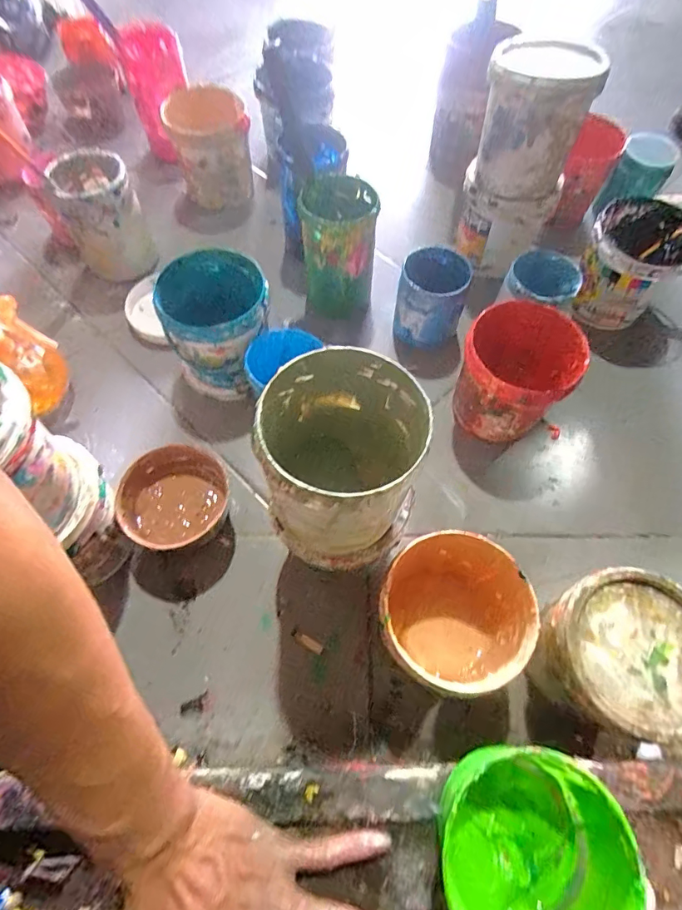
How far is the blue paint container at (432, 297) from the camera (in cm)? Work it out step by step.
Endpoints: (443, 246), (417, 349)
True span: about 14.0 cm
Apparent span = sqrt((443 - 417)^2 + (349 - 246)^2) = 106 px
Focal length: about 460 px
Depth = focal length * true span / apparent span = 460 * 14.0 / 106 = 60.8 cm
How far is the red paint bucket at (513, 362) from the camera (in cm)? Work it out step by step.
Endpoints: (512, 298), (512, 443)
True span: about 17.3 cm
Apparent span = 443 - 298 = 145 px
Depth = focal length * true span / apparent span = 460 * 17.3 / 145 = 54.9 cm
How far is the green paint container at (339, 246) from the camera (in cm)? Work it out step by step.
Endpoints: (339, 173), (339, 318)
True span: about 19.4 cm
Apparent span = 318 - 173 = 145 px
Depth = focal length * true span / apparent span = 460 * 19.4 / 145 = 61.5 cm
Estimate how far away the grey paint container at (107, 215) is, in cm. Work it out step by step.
Endpoints: (74, 150), (126, 282)
True span: about 20.0 cm
Apparent span = sqrt((126 - 74)^2 + (282 - 150)^2) = 142 px
Depth = focal length * true span / apparent span = 460 * 20.0 / 142 = 64.8 cm
